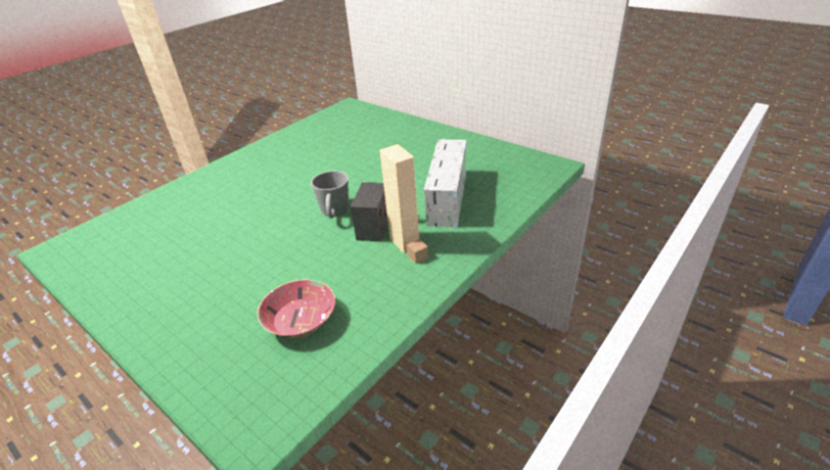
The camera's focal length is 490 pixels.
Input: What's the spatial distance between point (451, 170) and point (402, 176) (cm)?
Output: 18.1
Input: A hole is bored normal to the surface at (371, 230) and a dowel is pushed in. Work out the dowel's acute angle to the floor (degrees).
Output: 0
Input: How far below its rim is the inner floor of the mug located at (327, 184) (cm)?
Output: 6.9
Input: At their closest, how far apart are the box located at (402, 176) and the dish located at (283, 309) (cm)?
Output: 16.9
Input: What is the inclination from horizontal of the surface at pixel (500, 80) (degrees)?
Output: 90
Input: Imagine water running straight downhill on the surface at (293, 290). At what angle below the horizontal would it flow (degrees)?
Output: 56
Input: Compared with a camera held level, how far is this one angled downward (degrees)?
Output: 37
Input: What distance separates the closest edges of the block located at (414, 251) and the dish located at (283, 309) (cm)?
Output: 16.6
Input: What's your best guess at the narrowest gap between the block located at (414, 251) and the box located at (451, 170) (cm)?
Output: 7.7
